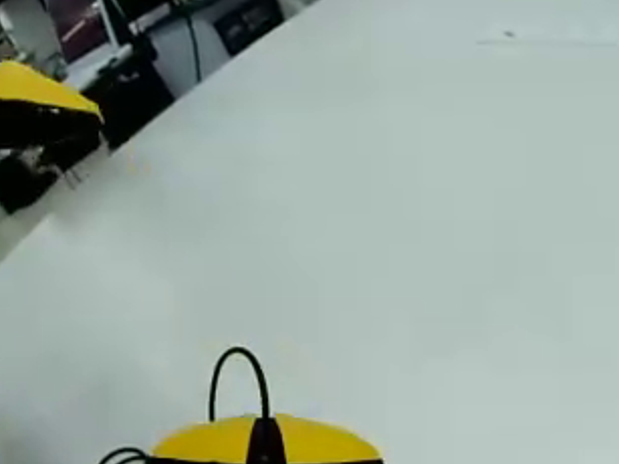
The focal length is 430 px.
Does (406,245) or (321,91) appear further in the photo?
(321,91)

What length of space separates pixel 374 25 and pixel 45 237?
0.54 metres

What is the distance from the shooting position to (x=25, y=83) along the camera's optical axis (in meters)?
0.13

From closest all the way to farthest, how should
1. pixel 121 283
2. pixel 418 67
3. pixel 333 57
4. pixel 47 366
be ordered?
1. pixel 47 366
2. pixel 121 283
3. pixel 418 67
4. pixel 333 57

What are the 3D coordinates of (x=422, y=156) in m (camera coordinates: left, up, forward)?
(-0.082, 0.053, 0.295)

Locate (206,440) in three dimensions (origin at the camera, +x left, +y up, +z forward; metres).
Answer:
(0.022, -0.047, 0.085)

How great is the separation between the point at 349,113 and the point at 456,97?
10.1 centimetres

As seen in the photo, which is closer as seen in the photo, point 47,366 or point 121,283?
point 47,366

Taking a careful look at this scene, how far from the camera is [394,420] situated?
167 millimetres

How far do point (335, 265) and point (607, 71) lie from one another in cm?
29.0

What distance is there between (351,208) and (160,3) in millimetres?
2694

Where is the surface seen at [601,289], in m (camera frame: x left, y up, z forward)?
(-0.140, -0.030, 0.168)

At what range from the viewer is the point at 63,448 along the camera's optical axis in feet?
0.67

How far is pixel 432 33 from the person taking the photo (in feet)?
1.53

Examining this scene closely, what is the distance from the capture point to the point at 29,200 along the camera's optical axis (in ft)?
10.41

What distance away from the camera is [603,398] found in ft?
0.44

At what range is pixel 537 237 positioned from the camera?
0.21 m

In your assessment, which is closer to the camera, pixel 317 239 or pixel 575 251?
pixel 575 251

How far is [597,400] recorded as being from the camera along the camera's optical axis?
0.439 ft

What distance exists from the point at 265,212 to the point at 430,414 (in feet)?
0.64

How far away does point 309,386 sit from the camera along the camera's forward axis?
19.4 centimetres

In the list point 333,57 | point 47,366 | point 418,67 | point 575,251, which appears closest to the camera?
point 575,251

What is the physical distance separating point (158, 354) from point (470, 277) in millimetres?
185
